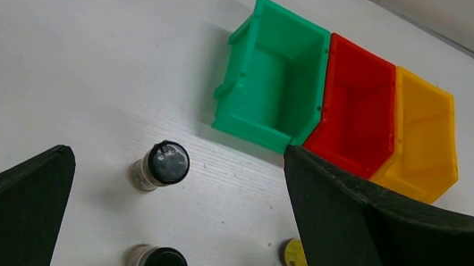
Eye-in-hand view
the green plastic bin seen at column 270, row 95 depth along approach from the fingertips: 263 millimetres
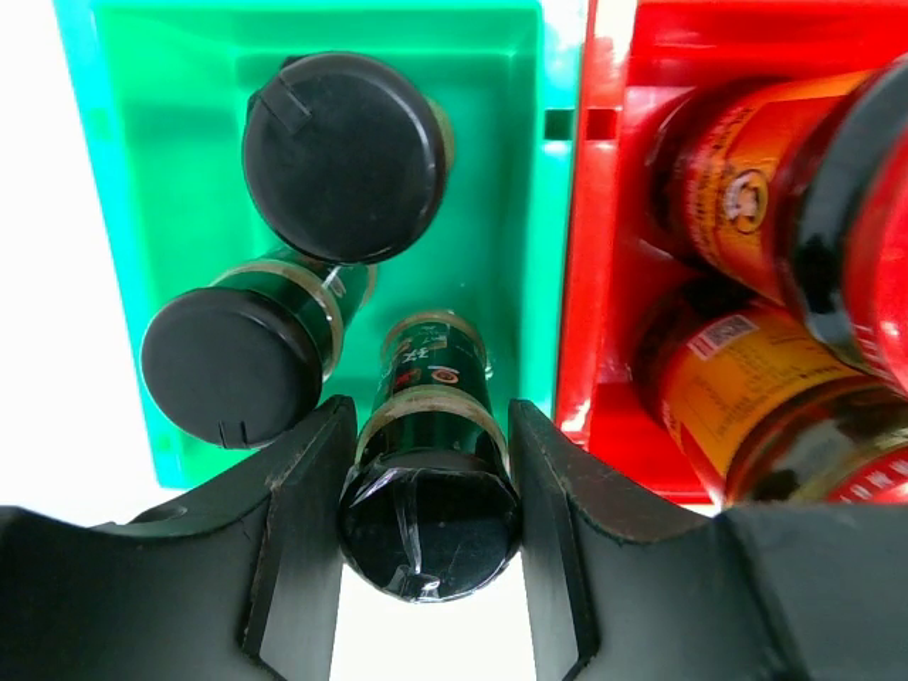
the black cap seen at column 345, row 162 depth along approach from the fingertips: 12 millimetres
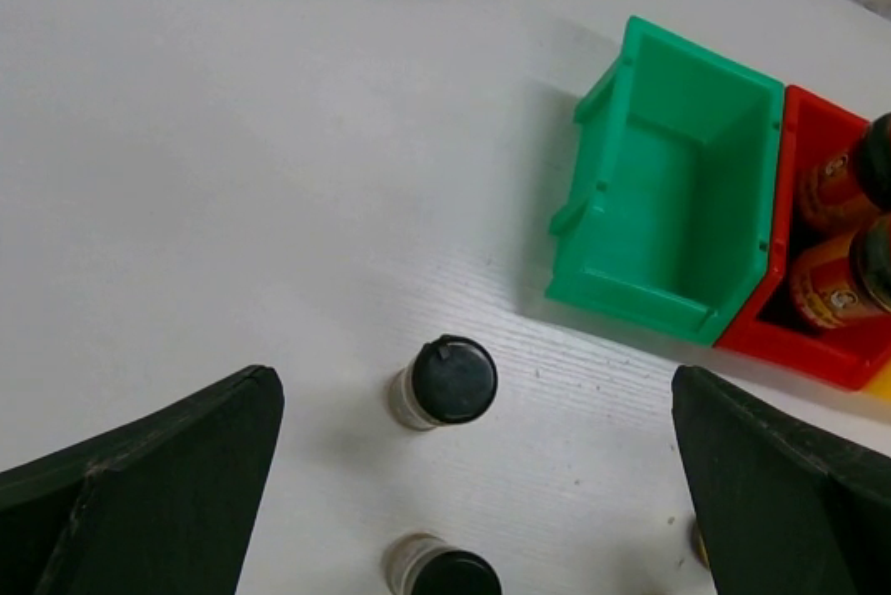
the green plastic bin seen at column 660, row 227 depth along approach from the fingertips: 259 millimetres
